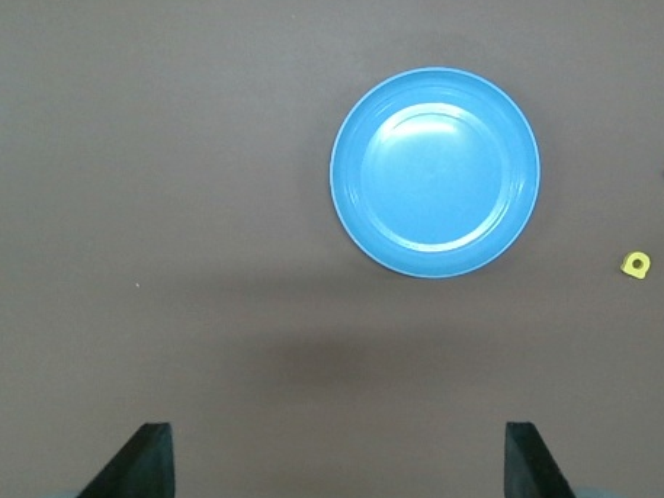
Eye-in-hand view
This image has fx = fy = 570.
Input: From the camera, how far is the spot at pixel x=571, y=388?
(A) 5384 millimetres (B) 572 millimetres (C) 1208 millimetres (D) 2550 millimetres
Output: (B)
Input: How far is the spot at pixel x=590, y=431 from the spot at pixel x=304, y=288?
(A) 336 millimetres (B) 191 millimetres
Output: (A)
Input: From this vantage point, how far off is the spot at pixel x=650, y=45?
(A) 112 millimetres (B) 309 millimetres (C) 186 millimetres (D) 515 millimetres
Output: (D)
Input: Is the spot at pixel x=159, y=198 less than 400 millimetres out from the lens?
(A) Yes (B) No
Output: (B)
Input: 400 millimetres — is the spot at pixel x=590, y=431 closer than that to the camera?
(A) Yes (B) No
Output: (B)
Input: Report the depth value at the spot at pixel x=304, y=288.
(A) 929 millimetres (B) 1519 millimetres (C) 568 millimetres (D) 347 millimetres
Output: (C)
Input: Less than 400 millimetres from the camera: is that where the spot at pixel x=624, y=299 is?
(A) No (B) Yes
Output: (A)
